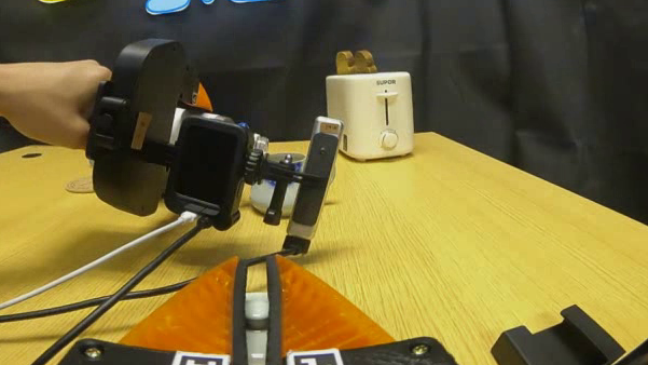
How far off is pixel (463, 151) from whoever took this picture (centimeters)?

62.8

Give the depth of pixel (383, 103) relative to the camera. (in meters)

0.556

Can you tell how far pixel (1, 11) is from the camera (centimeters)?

49.1

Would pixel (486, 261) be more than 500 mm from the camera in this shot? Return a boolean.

false

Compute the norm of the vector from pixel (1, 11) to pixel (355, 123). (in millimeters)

977

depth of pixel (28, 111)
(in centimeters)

16.1

